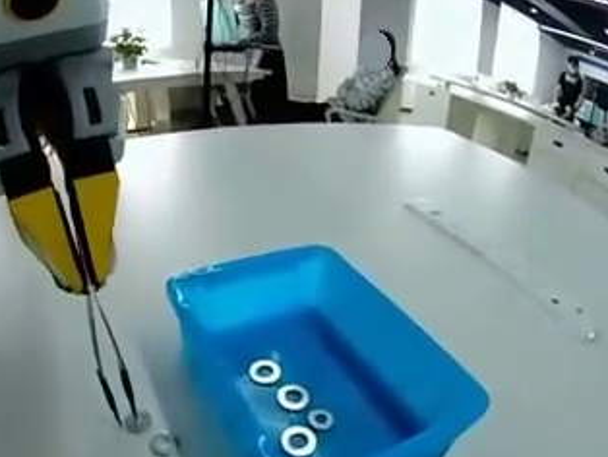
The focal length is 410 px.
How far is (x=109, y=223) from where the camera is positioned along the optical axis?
0.154 metres

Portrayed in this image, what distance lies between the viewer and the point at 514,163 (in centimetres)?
96.0

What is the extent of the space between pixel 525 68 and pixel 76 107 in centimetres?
611.4

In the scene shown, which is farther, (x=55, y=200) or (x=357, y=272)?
(x=357, y=272)

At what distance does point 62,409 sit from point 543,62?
6297 mm

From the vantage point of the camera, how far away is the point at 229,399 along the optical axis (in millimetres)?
182

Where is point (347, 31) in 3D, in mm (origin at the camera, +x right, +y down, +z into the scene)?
(509, -2076, 3932)

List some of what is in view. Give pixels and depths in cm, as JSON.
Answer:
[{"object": "blue container", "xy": [434, 368], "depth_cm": 21.2}]

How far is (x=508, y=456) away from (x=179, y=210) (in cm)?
40.3

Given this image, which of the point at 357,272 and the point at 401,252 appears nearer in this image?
the point at 357,272

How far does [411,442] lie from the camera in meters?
0.154

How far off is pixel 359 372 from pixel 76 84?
23.7 cm

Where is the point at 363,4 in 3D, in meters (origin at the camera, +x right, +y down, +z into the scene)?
(0.668, -2.321, 3.732)

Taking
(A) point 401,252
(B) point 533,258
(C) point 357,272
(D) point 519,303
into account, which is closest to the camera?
(C) point 357,272

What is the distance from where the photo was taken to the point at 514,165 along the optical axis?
0.946 m

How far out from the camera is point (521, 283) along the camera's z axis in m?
0.403

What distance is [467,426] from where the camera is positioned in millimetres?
166

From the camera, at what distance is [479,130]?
3135 millimetres
